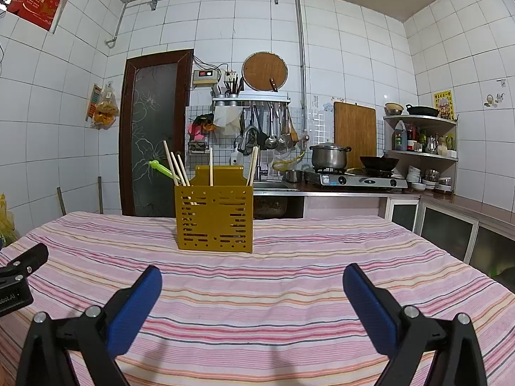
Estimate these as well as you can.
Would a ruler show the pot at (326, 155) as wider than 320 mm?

no

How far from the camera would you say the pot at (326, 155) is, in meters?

1.333

